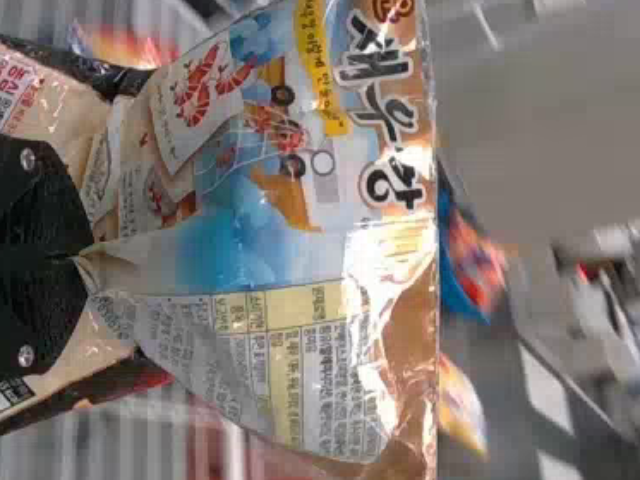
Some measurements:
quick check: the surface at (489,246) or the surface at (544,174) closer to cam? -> surface at (489,246)
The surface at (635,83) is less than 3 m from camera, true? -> yes
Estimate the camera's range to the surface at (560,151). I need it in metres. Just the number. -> 1.77
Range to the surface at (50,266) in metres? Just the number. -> 0.15
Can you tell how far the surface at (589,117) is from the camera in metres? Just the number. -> 1.65
